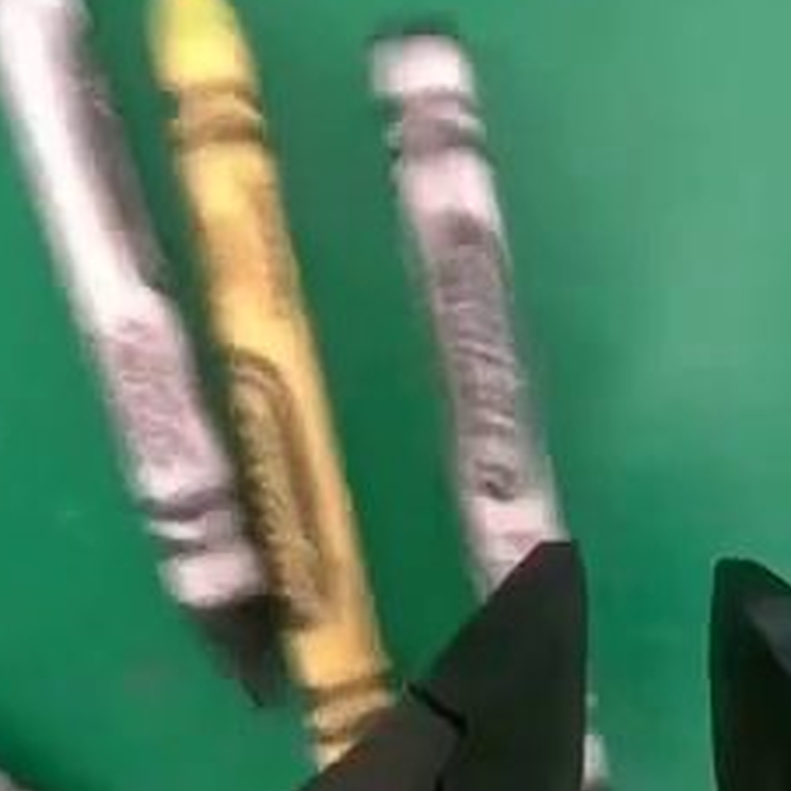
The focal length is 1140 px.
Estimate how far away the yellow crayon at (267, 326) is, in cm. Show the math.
True size: about 1.1 cm
Edge pixels: (210, 339), (309, 317)
Size in the image = sqrt((309 - 210)^2 + (339 - 317)^2) = 101 px
Depth = focal length * true size / size in the image = 1140 * 1.1 / 101 = 12.4 cm
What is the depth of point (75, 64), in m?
0.12
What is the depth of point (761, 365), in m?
0.14
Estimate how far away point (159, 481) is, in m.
0.11
